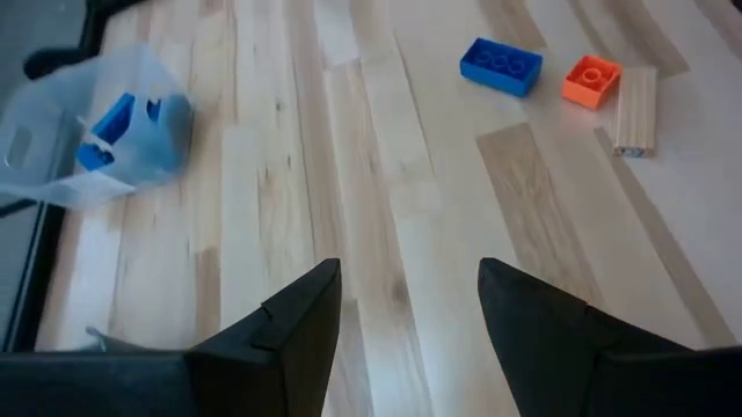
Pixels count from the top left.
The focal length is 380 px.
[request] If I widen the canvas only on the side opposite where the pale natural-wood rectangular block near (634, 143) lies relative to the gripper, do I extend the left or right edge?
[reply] Left
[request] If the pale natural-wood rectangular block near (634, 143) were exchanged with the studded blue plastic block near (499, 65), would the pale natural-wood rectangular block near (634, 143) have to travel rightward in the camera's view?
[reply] No
